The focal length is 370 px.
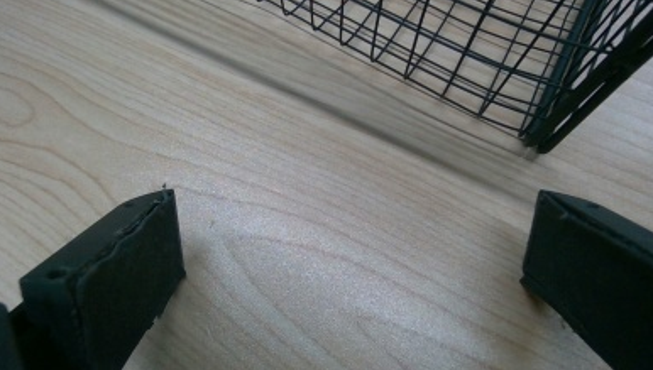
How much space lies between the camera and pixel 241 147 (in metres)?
0.113

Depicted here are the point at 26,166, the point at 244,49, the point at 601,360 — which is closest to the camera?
the point at 601,360

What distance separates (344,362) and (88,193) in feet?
0.282

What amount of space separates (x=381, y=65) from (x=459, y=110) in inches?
1.23

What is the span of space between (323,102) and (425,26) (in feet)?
0.170

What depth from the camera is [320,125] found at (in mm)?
117

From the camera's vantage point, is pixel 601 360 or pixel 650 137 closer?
pixel 601 360

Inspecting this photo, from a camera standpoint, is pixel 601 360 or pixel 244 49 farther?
pixel 244 49

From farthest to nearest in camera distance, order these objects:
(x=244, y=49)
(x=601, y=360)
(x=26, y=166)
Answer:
(x=244, y=49), (x=26, y=166), (x=601, y=360)

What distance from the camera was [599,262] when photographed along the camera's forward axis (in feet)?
0.225

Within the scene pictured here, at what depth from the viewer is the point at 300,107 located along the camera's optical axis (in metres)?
0.121

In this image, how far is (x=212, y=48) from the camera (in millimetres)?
132

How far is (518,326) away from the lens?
91mm

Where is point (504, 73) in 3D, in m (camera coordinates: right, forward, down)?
(0.061, 0.127, -0.038)

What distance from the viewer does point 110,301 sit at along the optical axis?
6.0 centimetres

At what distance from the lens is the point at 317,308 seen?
9.3 cm

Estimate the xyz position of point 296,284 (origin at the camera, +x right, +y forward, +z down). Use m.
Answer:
(-0.008, 0.095, 0.026)

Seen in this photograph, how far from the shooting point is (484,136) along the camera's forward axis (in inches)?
4.58

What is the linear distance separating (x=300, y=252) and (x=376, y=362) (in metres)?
0.033

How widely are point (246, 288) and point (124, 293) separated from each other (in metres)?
0.035

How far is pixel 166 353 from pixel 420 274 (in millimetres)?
66

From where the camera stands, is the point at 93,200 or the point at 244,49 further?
the point at 244,49

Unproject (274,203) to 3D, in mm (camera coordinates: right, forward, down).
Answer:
(-15, 105, 5)
